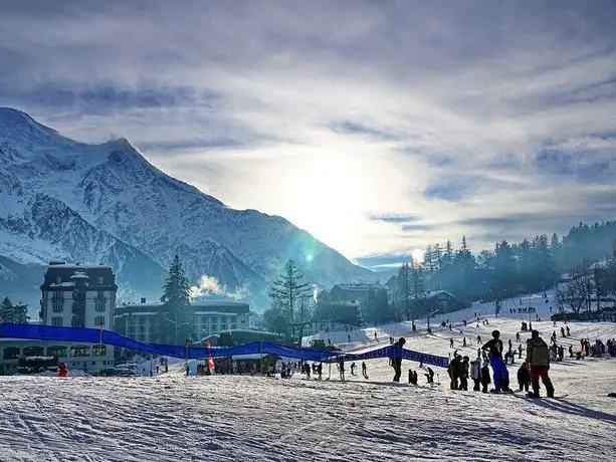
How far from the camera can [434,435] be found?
843cm

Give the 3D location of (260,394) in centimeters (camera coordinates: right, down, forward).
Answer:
(-98, 341, 1235)

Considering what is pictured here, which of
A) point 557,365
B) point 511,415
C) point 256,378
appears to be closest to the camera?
point 511,415

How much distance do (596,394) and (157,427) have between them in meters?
13.6

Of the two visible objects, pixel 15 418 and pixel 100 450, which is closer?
pixel 100 450

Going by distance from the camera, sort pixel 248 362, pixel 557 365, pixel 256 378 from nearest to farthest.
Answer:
pixel 256 378 < pixel 557 365 < pixel 248 362

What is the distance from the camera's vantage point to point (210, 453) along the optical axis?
708 cm

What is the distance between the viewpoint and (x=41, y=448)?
6.98 meters

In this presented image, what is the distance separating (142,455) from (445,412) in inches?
226

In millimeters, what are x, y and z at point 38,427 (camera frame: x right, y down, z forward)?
(-3626, 2649, 8054)

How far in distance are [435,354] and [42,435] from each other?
47.9 m

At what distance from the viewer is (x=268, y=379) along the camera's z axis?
1777 centimetres

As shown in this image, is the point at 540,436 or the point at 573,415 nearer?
the point at 540,436

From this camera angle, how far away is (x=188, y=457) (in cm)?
687

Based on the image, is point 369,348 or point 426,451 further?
point 369,348

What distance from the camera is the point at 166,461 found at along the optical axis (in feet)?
21.8

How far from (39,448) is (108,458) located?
0.96 m

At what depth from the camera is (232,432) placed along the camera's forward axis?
8.18 metres

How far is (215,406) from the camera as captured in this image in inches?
401

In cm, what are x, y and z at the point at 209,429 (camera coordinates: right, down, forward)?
(-137, 277, 829)

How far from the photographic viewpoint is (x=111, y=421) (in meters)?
8.57

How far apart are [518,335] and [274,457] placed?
58417mm

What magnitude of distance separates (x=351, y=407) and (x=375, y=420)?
4.45 feet
